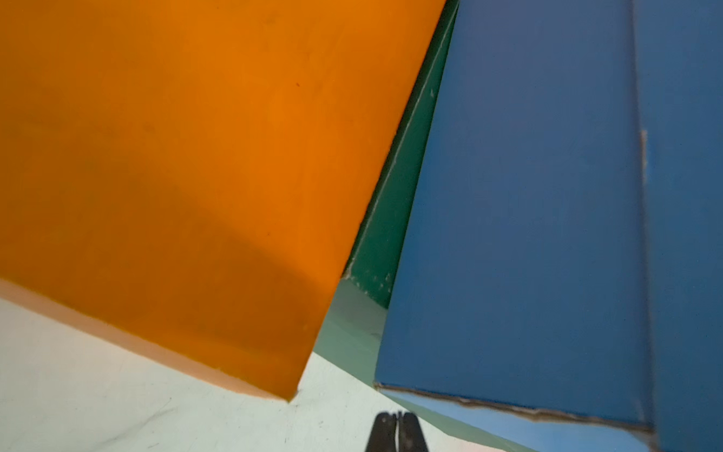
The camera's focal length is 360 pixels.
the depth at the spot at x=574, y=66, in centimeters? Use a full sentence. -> Along the camera's viewing axis, the spot at x=574, y=66 is 11.3 cm out.
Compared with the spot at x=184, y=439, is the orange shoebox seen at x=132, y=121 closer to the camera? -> yes
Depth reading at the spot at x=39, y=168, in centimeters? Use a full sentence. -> The z-distance from the camera to the spot at x=39, y=168 is 7.1 cm.
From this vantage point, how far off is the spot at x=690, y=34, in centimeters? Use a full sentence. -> From the lens, the spot at x=690, y=34 is about 8.7 cm away.
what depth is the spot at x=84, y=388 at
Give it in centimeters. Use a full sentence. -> The spot at x=84, y=388 lies at roughly 16.4 cm from the camera.
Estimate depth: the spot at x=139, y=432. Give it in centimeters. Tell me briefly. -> The spot at x=139, y=432 is at a depth of 17.5 cm.
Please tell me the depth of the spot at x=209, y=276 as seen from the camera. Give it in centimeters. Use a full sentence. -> The distance between the camera and the spot at x=209, y=276 comes out to 9.0 cm.
